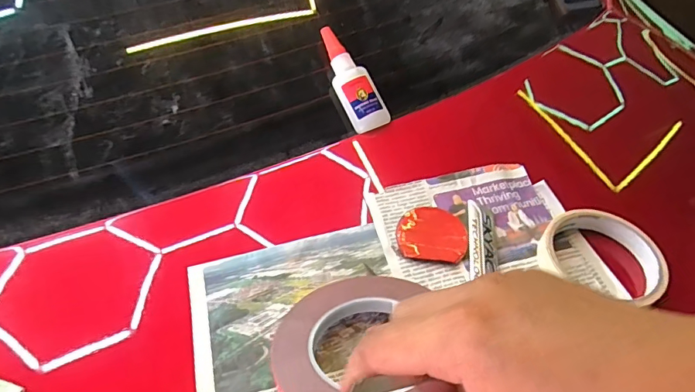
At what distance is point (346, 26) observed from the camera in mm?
510

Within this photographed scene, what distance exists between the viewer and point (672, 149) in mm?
1240

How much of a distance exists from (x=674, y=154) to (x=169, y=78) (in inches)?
51.29

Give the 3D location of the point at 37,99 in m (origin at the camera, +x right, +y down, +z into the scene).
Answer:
(-0.285, -0.089, 0.426)

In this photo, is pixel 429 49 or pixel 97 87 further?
pixel 429 49

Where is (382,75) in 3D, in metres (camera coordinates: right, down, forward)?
(0.037, -0.125, 0.482)

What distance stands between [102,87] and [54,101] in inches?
1.67

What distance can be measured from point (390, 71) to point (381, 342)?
0.349 m

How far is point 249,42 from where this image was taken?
0.480 metres

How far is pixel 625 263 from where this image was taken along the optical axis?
15.21 inches

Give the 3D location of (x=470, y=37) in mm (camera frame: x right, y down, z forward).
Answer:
(146, -187, 547)

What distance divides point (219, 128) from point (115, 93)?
10.1cm

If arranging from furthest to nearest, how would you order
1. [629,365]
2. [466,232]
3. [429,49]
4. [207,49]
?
1. [429,49]
2. [207,49]
3. [466,232]
4. [629,365]

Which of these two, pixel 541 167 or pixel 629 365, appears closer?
pixel 629 365

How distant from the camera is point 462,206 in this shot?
403 millimetres

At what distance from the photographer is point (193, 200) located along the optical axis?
408 mm

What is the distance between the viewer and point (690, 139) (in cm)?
115.1

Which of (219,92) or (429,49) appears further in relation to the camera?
(429,49)

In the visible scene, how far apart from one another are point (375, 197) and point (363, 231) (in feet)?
0.121

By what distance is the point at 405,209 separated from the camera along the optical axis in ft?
1.312

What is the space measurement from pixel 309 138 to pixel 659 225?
129.7cm

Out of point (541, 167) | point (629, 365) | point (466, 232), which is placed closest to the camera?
point (629, 365)

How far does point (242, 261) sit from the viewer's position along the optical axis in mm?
369
